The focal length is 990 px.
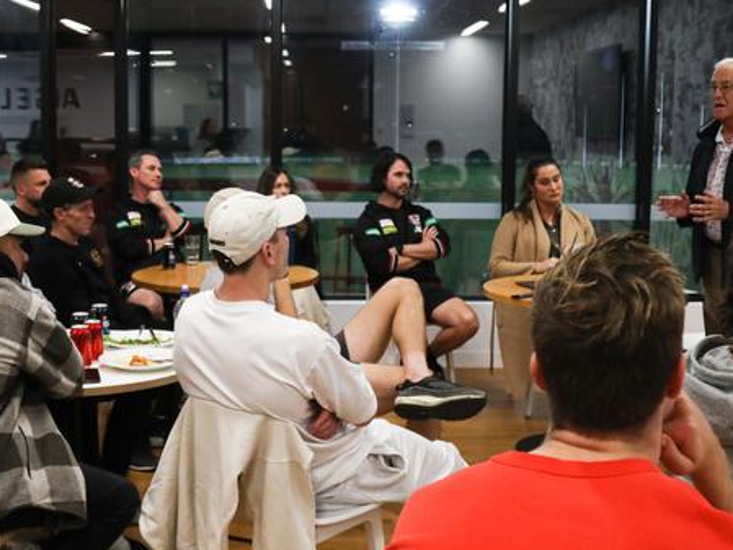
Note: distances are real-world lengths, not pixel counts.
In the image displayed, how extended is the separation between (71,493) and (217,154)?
4.01 meters

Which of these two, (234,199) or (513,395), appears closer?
(234,199)

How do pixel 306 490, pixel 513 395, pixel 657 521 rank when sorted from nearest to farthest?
pixel 657 521 → pixel 306 490 → pixel 513 395

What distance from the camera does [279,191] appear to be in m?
5.42

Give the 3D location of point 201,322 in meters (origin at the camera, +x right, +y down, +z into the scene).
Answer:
(-0.41, 0.12, 2.46)

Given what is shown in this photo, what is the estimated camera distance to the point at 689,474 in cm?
141

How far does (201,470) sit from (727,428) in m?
1.22

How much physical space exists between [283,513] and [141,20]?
449cm

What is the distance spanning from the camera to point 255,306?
7.97 ft

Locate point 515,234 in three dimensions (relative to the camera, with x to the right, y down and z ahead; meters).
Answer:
(0.79, -0.22, 5.27)

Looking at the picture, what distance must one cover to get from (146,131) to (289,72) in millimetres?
977

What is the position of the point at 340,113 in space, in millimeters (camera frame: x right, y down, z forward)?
(-165, -1023, 6259)

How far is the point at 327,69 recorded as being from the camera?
20.4ft

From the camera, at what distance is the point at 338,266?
6331 mm

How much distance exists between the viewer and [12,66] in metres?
6.23

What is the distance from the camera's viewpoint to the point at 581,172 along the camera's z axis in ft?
20.6

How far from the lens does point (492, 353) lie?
19.2 ft

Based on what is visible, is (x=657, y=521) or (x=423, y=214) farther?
(x=423, y=214)

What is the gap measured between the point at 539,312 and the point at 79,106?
5.56 metres

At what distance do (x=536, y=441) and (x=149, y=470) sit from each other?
5.62 ft

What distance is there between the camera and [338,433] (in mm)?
2523

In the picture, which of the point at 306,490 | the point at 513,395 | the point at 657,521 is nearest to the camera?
the point at 657,521
